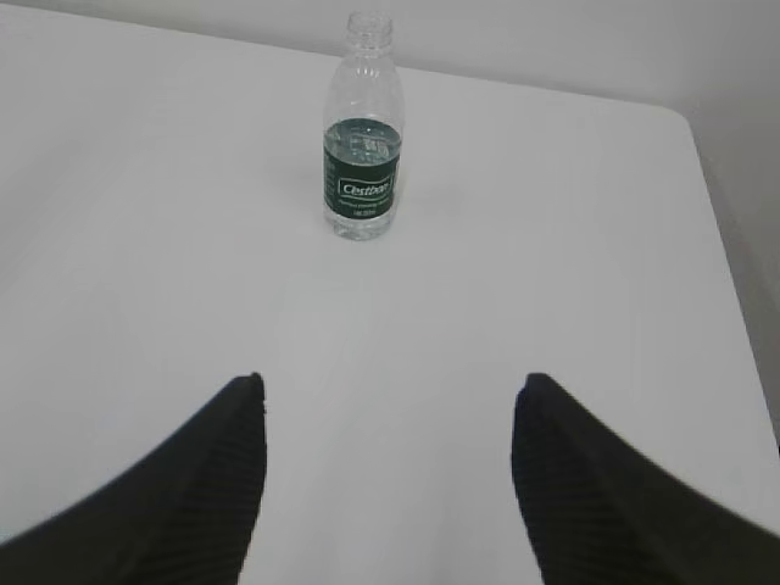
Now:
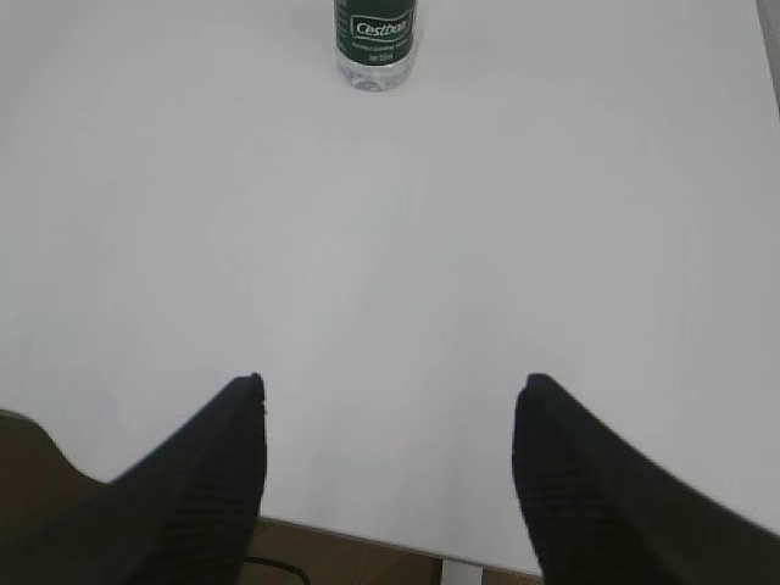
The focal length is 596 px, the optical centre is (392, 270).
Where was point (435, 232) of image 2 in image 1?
[414, 376]
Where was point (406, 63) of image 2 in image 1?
[387, 218]
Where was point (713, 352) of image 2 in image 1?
hidden
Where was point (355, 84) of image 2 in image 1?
[340, 234]
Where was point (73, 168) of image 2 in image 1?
[67, 312]
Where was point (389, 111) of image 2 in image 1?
[371, 259]
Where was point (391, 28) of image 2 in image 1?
[375, 189]
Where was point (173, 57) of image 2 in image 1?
[172, 208]
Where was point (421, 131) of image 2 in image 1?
[401, 278]
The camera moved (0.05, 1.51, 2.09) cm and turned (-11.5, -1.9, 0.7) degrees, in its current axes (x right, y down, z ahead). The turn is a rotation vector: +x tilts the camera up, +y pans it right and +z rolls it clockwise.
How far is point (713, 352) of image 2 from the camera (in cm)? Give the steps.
Match in image 1: hidden, so can't triangulate
Estimated depth ≈ 35.6 cm
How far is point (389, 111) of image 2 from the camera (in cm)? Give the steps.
Match in image 1: (371, 259)
Lens distortion: small
Corrected for the turn = (371, 259) rotated by (11.5, 1.9, -0.7) degrees = (390, 137)
Parallax in y = 137 − 111 = 26 px
Pixels from centre = 137 − 270 = -133 px
Depth = (focal length × move down − pixels from centre × move ahead) ÷ parallax = (596 × 1.51 − (-133) × 2.09) ÷ 26 = (899.96 − (-277.97)) ÷ 26 = 1177.93 ÷ 26 = 45.3 cm
